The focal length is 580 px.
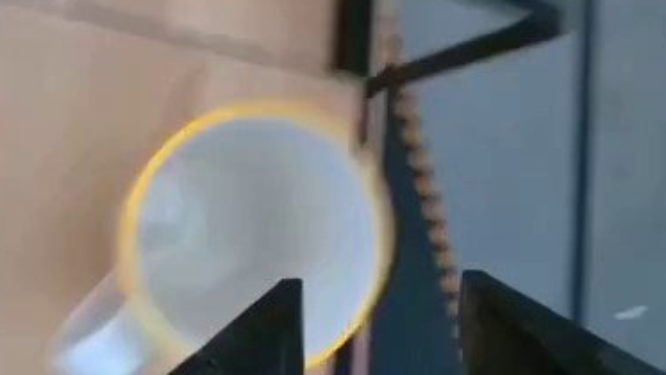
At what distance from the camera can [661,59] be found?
1887 mm

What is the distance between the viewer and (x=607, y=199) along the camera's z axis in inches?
68.63

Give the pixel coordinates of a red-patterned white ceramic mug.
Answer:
(252, 231)

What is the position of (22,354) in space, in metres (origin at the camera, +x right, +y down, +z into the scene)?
(-0.129, 0.069, 0.233)

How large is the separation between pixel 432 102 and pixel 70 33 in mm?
1252

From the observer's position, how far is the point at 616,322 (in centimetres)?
175.8

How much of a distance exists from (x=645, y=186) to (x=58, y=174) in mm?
1929

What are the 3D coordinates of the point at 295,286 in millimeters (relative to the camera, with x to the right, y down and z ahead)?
(-7, 17, 100)

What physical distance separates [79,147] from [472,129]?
134.1cm

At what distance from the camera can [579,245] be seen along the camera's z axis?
1.681 metres

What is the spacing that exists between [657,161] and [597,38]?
45.6 centimetres

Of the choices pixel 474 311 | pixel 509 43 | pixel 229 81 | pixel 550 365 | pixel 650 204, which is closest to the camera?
pixel 550 365

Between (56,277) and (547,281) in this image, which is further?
(547,281)

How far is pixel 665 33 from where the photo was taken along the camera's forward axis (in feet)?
6.233

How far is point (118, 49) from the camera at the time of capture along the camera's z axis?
0.256 metres

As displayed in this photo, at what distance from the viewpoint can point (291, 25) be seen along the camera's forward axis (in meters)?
0.346

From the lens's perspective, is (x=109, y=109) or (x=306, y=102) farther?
(x=306, y=102)

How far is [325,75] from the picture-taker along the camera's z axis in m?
0.305
